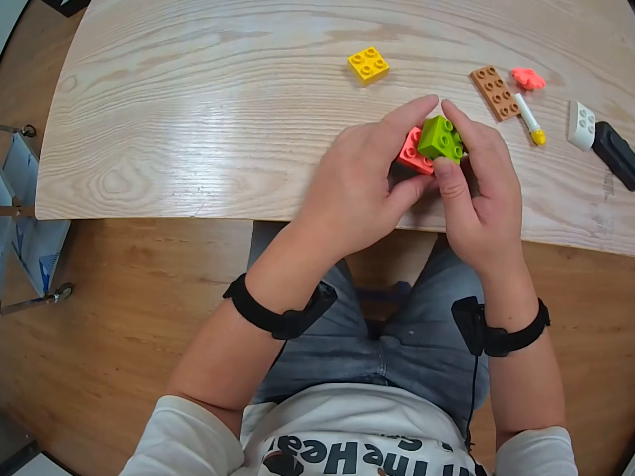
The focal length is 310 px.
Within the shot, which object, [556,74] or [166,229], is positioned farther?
[166,229]

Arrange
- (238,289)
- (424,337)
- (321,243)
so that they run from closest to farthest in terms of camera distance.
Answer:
(321,243) < (238,289) < (424,337)

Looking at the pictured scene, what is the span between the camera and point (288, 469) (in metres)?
0.210

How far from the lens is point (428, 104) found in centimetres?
20.6

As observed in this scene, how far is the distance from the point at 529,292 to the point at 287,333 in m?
0.238

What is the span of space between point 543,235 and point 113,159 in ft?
1.707

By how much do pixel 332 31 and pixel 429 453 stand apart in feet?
1.510

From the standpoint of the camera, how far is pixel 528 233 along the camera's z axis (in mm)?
275

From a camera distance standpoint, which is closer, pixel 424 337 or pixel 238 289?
pixel 238 289

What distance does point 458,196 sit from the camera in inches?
8.74

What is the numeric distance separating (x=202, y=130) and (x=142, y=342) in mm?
1081

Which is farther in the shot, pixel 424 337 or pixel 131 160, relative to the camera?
pixel 424 337

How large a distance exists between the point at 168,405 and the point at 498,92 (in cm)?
47.2

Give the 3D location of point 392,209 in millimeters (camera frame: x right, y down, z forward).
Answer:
(60, -24, 243)

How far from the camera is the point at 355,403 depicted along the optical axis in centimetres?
32.4

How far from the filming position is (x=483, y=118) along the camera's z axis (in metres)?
0.280

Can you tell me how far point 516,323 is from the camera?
0.777ft

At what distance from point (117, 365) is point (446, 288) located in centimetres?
138.9

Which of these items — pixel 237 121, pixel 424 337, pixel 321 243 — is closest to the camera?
pixel 321 243

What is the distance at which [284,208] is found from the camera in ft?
0.996

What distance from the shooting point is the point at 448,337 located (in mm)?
427

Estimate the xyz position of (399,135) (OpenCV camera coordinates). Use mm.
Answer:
(58, -74, 207)

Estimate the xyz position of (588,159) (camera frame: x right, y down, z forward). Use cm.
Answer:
(33.4, -10.9, 26.1)
